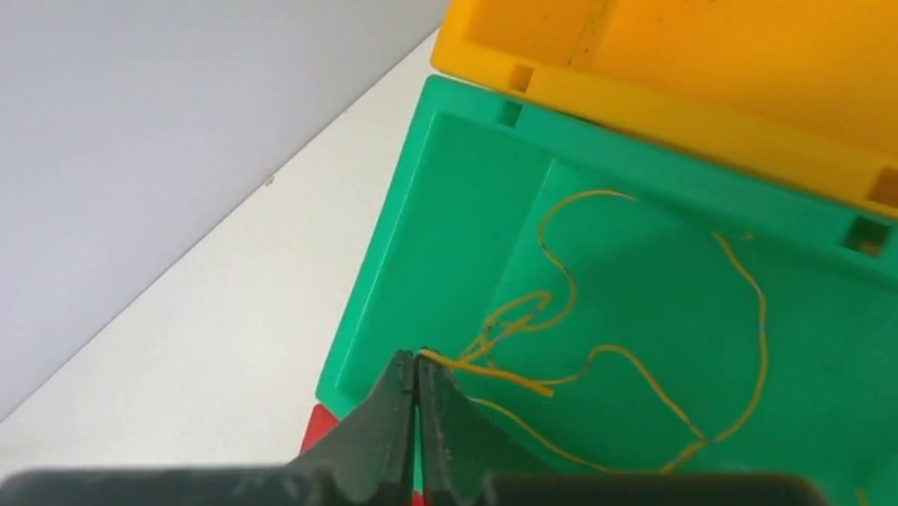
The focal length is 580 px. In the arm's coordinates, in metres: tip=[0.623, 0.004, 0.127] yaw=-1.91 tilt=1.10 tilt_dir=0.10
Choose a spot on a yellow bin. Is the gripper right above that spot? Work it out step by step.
Yellow bin: at (737, 47)
Going straight down, the gripper lands at: (575, 349)
Offset right in the image ≈ 0.059 m
Offset up in the image ≈ 0.098 m
Image right, in the arm's axes = (cos(yaw), sin(yaw)) = (cos(-1.91), sin(-1.91)) = (-0.333, -0.943)
Image up, in the arm's axes = (-sin(yaw), cos(yaw)) = (0.943, -0.333)
Move = offset right * image right + offset up * image up = 0.059 * (-0.333, -0.943) + 0.098 * (0.943, -0.333) = (0.073, -0.088) m
New position = tip + move = (0.623, 0.004) + (0.073, -0.088) = (0.696, -0.084) m
Distance to move = sqrt(0.073^2 + (-0.088)^2) = 0.114 m
Lined up (within 0.02 m)? 0.114 >= 0.02, so no
